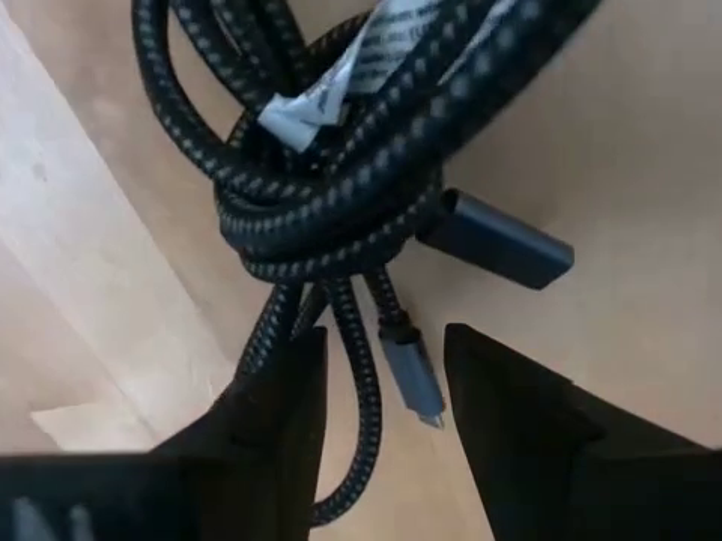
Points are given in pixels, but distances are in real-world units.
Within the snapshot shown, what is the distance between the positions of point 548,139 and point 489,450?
0.188ft

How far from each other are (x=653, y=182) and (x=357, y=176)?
0.062 m

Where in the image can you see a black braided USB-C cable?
[346, 136]

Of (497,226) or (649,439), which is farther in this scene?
(497,226)

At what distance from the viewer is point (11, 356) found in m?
0.150

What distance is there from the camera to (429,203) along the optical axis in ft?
0.242

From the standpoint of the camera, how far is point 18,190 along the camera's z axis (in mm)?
116

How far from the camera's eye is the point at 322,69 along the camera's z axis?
0.266 ft

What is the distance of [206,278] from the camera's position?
0.121 m

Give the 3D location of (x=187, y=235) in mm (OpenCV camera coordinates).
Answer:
(-42, -8, 115)

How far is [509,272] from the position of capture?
0.309 feet

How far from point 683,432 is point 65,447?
198 millimetres

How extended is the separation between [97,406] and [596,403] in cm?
15.1

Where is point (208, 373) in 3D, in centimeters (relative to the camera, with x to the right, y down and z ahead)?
(-4.5, 3.0, 14.0)

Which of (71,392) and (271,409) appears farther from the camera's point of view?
(71,392)

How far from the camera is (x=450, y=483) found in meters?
0.150

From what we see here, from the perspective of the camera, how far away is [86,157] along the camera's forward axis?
4.25 inches

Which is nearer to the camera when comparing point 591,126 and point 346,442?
point 591,126
